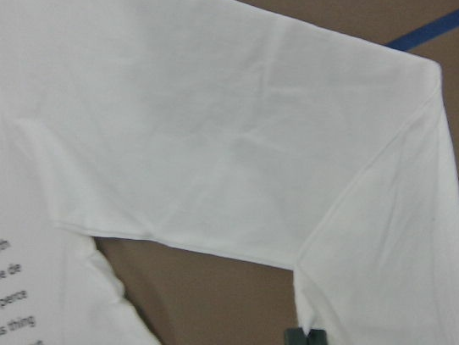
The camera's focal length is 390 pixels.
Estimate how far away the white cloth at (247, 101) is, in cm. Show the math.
Real span ~ 18.0 cm
Edge pixels: (202, 251), (274, 13)
Span in the image = sqrt((274 - 202)**2 + (251 - 13)**2) = 249 px
Depth = focal length * real span / span in the image = 390 * 18.0 / 249 = 28.2 cm
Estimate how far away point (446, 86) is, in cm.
25.3
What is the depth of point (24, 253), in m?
0.324
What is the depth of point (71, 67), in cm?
29.9
